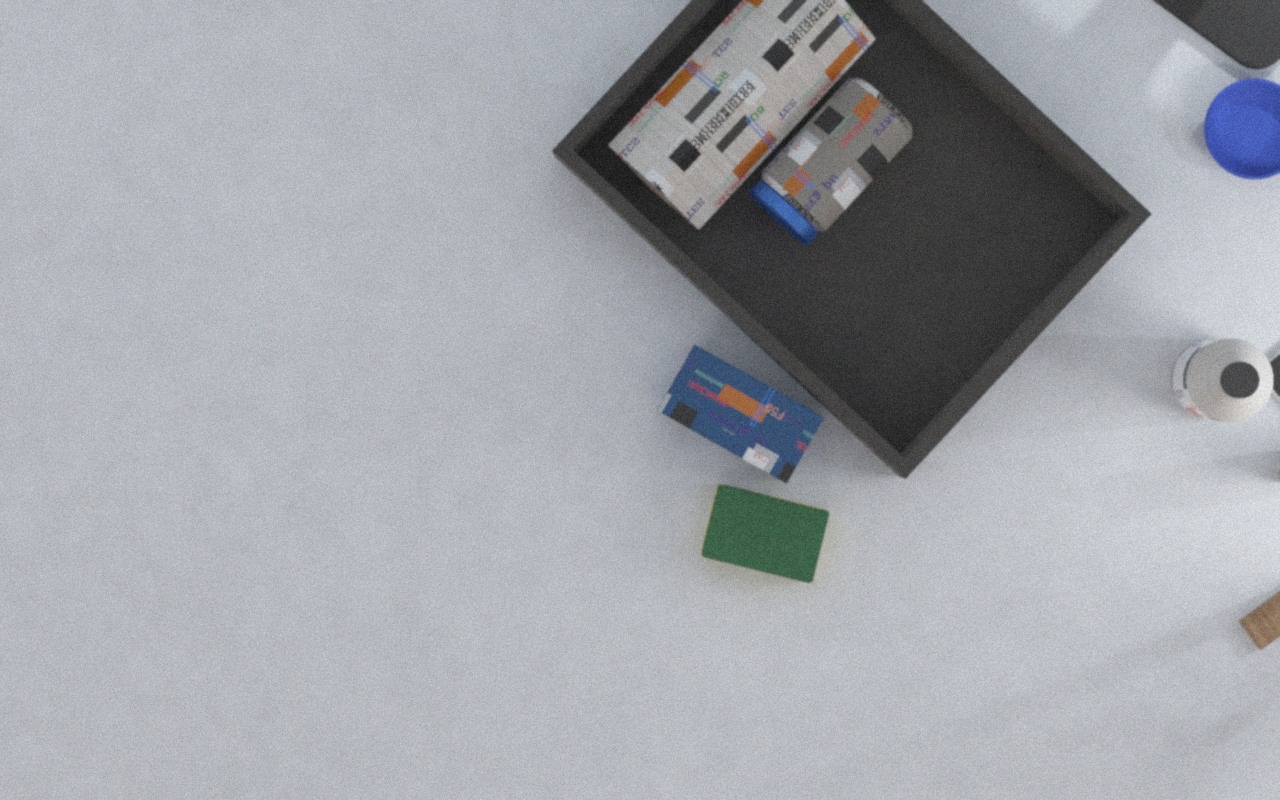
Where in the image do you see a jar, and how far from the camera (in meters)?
[831, 160], 2.817 meters

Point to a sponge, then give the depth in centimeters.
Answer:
(764,533), 286.0 centimeters

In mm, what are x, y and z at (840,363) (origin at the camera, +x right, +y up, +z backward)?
(170, 31, -2891)

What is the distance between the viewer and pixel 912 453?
2.819 meters

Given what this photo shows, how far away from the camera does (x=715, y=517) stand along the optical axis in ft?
9.382

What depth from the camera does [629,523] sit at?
113.96 inches

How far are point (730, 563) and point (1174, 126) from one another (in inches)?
20.87

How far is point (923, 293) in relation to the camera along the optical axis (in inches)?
113.79

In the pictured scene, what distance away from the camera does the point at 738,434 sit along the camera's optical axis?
281.9cm

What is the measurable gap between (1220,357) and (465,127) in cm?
66.3

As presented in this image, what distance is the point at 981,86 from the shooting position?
286.9cm

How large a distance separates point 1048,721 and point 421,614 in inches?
21.31

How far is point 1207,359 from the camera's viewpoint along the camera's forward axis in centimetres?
278.0

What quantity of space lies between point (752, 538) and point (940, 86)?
416 mm

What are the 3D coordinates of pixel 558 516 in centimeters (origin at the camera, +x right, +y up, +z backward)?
(-6.9, -9.9, -289.5)

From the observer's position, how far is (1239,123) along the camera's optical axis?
2888mm
